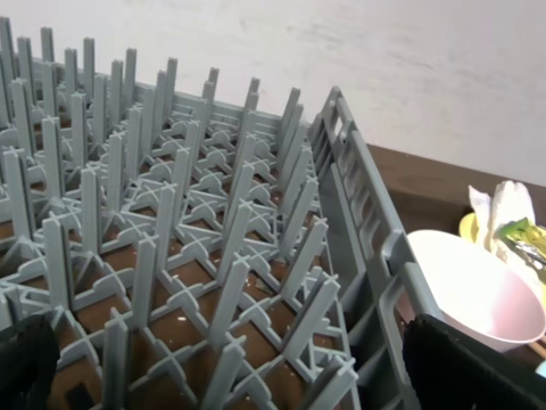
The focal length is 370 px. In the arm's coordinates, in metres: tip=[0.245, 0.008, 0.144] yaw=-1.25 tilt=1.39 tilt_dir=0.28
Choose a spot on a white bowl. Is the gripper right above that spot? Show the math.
White bowl: pixel (479, 289)
Where the gripper would land: below the image
Gap right in the image ≈ 0.268 m
Gap up in the image ≈ 0.168 m
Image right, in the arm's axes = (cos(yaw), sin(yaw)) = (cos(-1.25), sin(-1.25)) = (0.315, -0.949)
Image up, in the arm's axes = (-sin(yaw), cos(yaw)) = (0.949, 0.315)
Move = gap right × image right + gap up × image up = 0.268 × (0.315, -0.949) + 0.168 × (0.949, 0.315) = (0.244, -0.201) m
New position = tip + move = (0.245, 0.008) + (0.244, -0.201) = (0.489, -0.193) m
Distance to move = √(0.244² + (-0.201)²) = 0.316 m
Lined up (within 0.02 m)? 0.316 ≥ 0.02, so no
